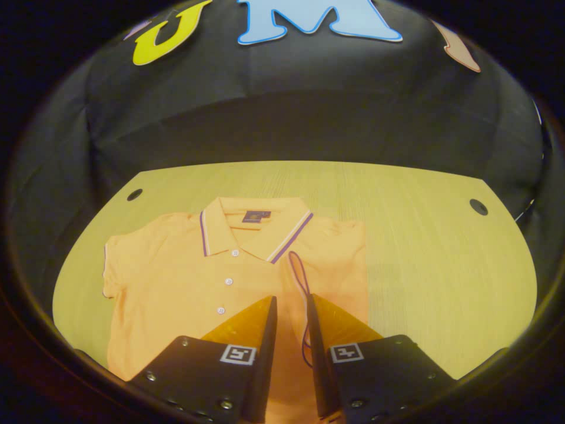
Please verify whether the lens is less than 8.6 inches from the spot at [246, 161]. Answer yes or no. no
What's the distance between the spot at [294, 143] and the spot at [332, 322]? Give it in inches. 15.8 inches
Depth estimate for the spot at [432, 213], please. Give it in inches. 9.7 inches
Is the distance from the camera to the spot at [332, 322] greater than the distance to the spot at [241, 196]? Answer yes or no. no
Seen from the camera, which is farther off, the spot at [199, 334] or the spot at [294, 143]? the spot at [294, 143]
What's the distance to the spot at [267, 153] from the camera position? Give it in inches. 17.2 inches
